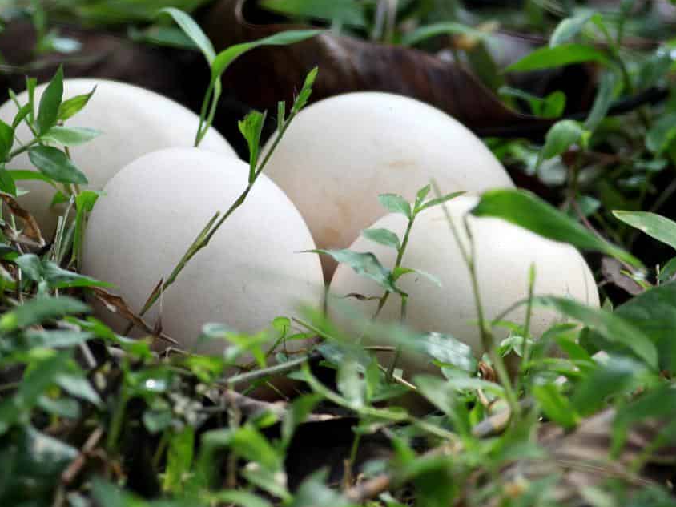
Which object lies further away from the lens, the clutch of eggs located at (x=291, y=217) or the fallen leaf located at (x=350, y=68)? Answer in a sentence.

That would be the fallen leaf.

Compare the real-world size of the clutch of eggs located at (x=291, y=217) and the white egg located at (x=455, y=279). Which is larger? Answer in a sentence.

The bigger one is the clutch of eggs.

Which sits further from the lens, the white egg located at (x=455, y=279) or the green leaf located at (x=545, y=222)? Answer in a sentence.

The white egg is farther.

